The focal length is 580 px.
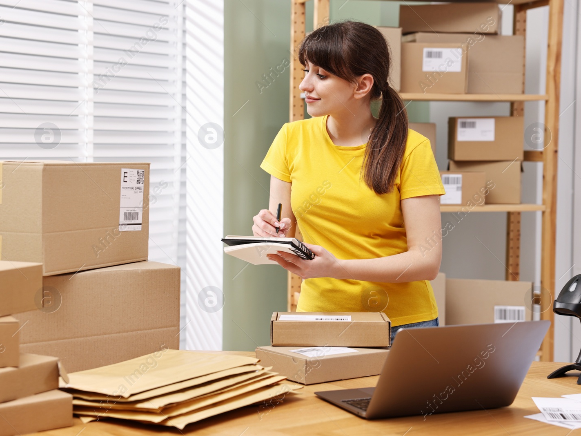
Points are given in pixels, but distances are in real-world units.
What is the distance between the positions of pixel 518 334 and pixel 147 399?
23.8 inches

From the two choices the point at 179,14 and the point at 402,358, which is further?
the point at 179,14

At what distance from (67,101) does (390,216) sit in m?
1.36

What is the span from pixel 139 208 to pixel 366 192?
0.61m

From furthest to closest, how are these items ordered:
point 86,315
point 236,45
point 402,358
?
point 236,45
point 86,315
point 402,358

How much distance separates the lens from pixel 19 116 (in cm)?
208

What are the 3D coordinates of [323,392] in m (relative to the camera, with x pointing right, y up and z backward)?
(0.06, -0.32, -1.07)

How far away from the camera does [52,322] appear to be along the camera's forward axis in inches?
44.7

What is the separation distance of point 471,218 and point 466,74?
94 centimetres

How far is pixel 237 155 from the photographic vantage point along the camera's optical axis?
251cm

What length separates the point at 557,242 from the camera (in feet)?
9.32

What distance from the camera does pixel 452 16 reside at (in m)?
2.44

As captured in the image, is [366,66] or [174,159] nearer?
[366,66]

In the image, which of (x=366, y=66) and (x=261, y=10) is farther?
(x=261, y=10)

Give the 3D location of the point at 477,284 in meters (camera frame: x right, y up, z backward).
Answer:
(0.80, -0.29, -2.49)

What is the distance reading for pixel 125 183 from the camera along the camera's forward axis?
1.29 m

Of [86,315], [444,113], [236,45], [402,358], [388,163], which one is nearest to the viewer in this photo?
[402,358]

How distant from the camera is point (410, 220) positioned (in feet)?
5.15

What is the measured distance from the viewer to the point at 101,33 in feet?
7.51

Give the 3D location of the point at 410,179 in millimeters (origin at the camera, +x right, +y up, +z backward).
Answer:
(328, 105, -1574)

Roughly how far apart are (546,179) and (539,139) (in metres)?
0.18

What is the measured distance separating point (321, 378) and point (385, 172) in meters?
0.63

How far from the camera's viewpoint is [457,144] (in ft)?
8.09
